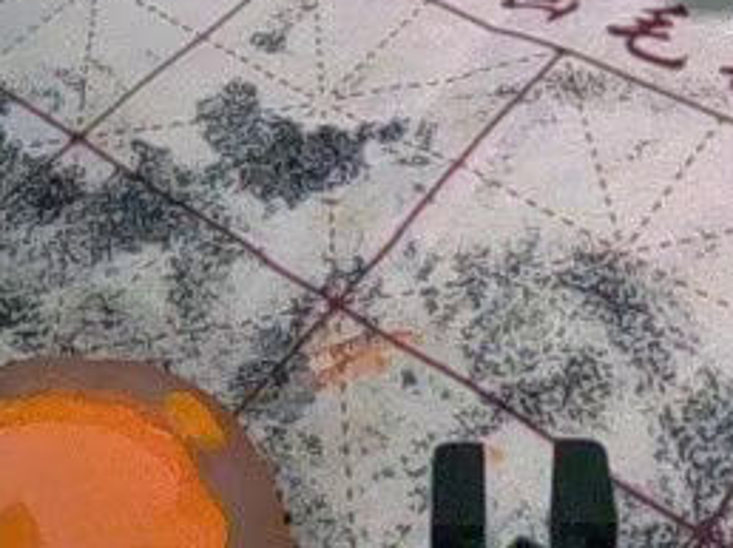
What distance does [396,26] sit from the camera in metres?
0.33

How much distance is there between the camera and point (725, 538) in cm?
22.5

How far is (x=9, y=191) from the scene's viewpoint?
31.3cm

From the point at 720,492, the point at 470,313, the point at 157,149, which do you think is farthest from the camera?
the point at 157,149

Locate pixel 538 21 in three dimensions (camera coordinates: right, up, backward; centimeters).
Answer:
(5.0, 7.3, -31.6)

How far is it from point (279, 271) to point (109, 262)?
0.04 meters

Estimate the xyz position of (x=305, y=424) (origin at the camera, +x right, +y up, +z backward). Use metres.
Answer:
(-0.013, -0.033, -0.258)

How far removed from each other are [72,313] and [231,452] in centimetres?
7.1

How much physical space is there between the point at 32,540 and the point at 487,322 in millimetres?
105

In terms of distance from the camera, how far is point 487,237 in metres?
0.28

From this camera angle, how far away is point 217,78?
12.83 inches

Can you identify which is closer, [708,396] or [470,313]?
[708,396]

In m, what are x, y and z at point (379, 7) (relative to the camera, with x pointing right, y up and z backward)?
(0.004, 0.081, -0.333)

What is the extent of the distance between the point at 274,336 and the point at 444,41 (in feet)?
0.34

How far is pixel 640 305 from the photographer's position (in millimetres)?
257

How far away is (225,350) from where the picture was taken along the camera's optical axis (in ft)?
0.89

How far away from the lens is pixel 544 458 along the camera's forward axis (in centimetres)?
24.1

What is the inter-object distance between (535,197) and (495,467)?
0.07m

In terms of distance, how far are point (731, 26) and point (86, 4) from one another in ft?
0.66

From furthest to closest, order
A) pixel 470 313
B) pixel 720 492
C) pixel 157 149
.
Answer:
pixel 157 149, pixel 470 313, pixel 720 492

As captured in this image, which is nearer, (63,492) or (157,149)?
(63,492)

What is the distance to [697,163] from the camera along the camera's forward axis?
275 mm

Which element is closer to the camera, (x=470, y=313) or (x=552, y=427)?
(x=552, y=427)
